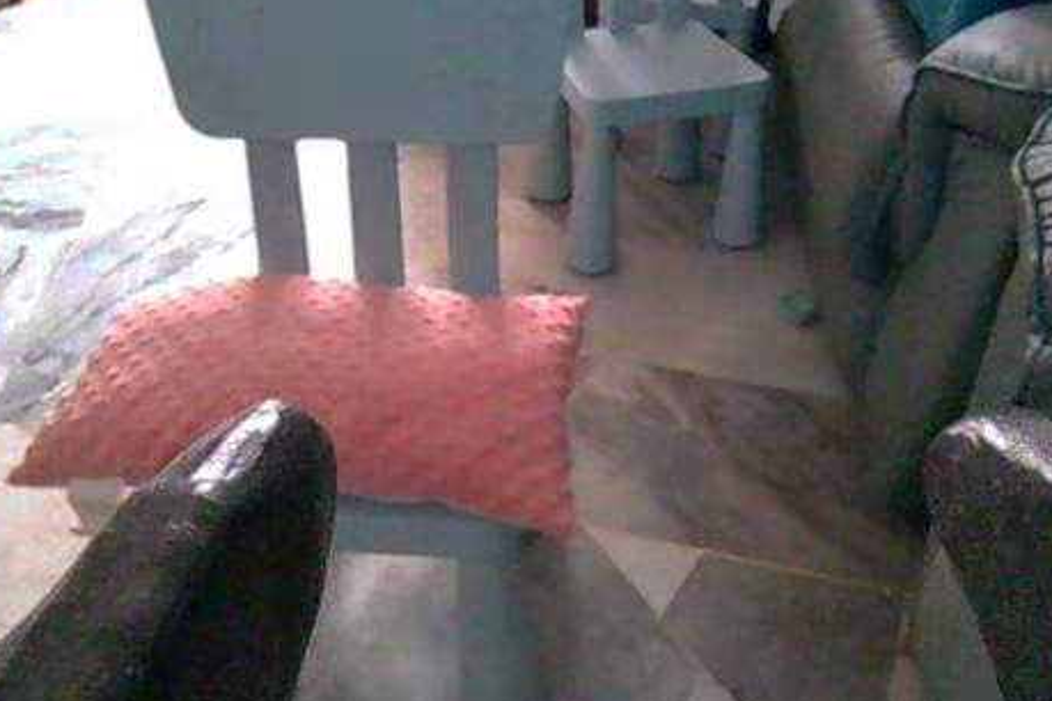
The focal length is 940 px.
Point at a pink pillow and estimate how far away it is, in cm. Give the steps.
Position in the image: (436, 386)
Endpoints: (76, 381), (565, 414)
Size in the image = sqrt((565 - 76)**2 + (414 - 381)**2) = 490 px
Physical size ~ 39.7 cm
Distance = focal length * physical size / size in the image = 940 * 39.7 / 490 = 76.2 cm
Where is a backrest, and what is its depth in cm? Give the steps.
Position in the image: (377, 28)
Endpoints: (167, 69), (550, 108)
Size in the image = sqrt((550 - 167)**2 + (108 - 69)**2) = 385 px
Physical size ~ 33.5 cm
Distance = focal length * physical size / size in the image = 940 * 33.5 / 385 = 81.8 cm
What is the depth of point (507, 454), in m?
0.69
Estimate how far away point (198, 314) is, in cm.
78.7
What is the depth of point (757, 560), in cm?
105.8
